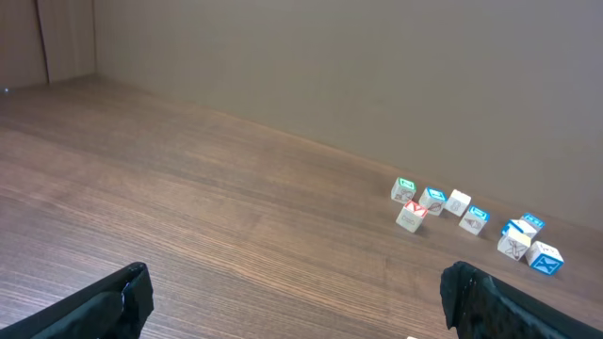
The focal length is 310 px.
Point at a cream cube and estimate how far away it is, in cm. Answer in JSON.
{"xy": [513, 243], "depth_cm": 44.2}
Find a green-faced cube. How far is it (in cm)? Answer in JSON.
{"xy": [405, 187], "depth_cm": 49.4}
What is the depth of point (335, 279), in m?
0.326
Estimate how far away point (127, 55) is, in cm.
62.7
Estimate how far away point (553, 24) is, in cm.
47.4
